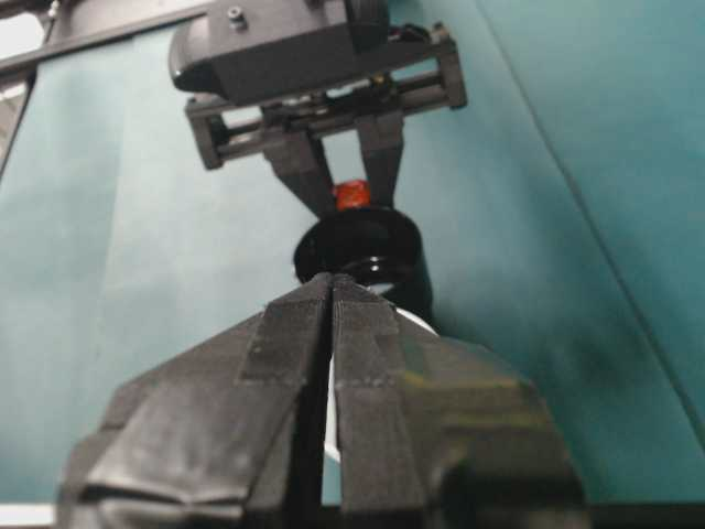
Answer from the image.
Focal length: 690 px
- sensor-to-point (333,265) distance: 41.9 centimetres
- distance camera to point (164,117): 64.1 centimetres
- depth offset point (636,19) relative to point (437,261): 13.8 centimetres
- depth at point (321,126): 35.9 centimetres
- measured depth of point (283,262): 48.0 centimetres
